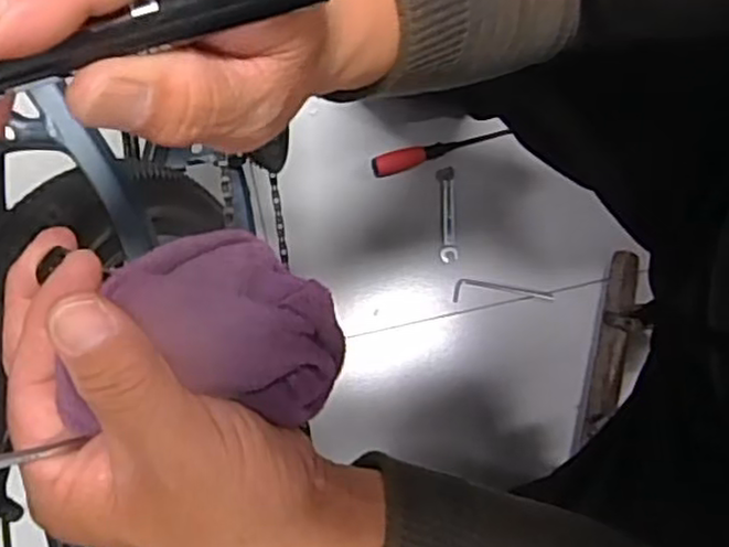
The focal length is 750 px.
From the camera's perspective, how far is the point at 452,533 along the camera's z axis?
300 mm

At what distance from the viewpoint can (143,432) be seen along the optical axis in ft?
0.75

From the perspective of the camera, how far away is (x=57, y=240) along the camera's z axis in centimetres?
26.3

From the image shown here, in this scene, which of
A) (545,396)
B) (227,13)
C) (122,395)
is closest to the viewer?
(227,13)

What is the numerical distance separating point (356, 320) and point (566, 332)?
0.25 metres

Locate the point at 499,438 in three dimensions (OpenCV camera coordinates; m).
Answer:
(0.157, 0.193, 0.878)

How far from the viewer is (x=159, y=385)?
9.22 inches

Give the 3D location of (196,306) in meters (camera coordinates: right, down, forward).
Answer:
(-0.056, 0.011, 0.249)

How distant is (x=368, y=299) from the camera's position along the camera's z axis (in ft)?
2.98

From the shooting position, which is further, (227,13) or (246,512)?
(246,512)

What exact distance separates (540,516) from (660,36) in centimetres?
25.4

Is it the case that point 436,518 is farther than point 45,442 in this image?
Yes

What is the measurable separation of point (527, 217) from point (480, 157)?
97mm

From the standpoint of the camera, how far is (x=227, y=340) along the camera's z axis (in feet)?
0.82

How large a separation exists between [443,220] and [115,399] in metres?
0.74

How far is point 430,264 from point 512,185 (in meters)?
0.14

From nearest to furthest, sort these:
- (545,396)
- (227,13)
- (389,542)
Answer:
(227,13) < (389,542) < (545,396)

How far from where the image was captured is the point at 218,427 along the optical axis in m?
0.24

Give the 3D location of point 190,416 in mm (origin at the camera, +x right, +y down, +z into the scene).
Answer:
(-55, 45, 236)

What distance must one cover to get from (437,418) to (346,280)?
0.20m

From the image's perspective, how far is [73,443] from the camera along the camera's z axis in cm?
24.7

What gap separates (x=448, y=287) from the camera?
0.93 meters

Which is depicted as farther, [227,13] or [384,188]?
[384,188]
